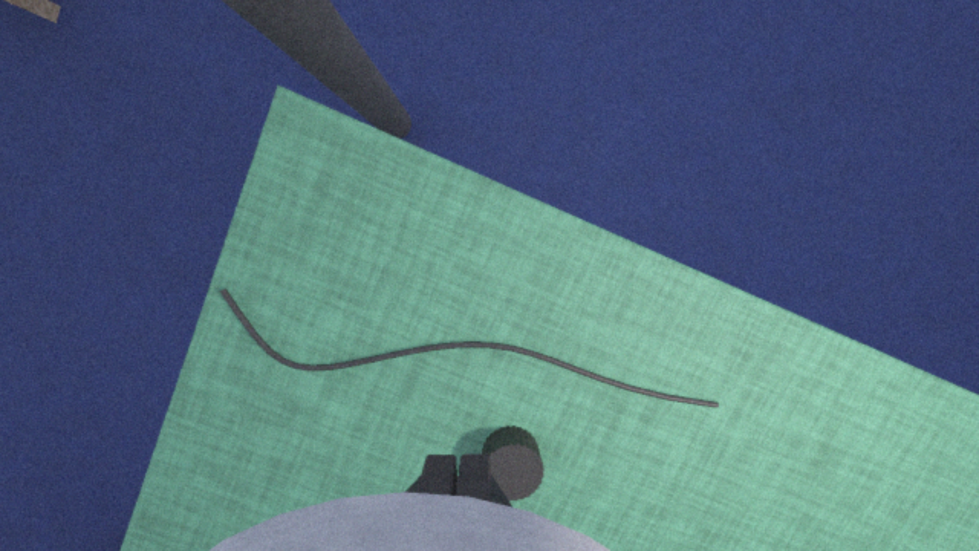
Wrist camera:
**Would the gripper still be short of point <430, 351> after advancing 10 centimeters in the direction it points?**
Yes.

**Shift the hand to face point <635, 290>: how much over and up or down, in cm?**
right by 13.7 / up by 1.7

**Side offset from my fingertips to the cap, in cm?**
right by 3.0

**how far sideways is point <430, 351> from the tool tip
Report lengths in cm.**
left by 4.3

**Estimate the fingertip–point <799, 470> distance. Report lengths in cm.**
43.3

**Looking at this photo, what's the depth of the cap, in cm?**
35.6

